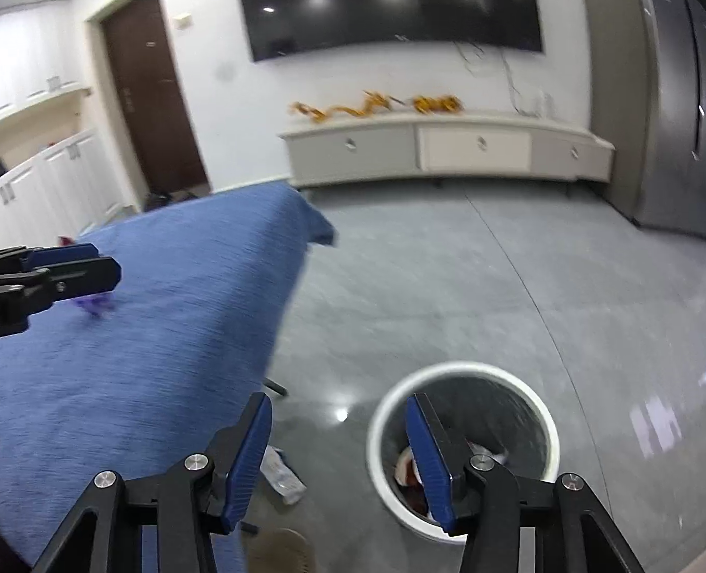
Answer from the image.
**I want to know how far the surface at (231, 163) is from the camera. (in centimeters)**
177.3

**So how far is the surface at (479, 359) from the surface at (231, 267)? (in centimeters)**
64.2

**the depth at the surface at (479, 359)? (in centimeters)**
74.4

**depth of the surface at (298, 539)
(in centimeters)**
43.3

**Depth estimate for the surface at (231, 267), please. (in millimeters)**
325

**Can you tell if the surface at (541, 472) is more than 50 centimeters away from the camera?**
No.

